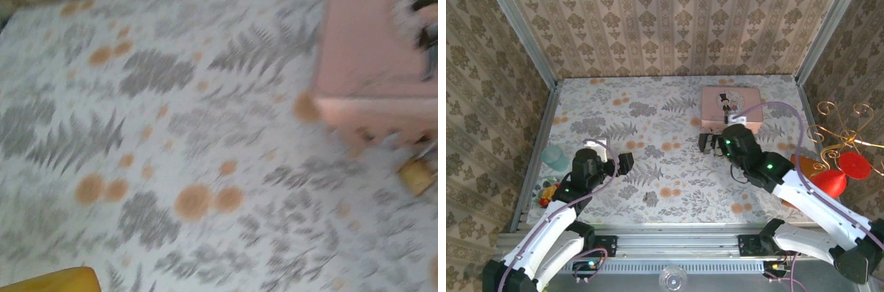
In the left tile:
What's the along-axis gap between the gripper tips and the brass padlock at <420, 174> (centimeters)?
I'd say 20.3cm.

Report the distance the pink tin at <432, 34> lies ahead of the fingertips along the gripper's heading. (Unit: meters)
That'd be 0.246m.

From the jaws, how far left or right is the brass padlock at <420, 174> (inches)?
Roughly 5.3in to the right.

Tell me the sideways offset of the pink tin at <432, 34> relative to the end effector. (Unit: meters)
0.143m to the right.

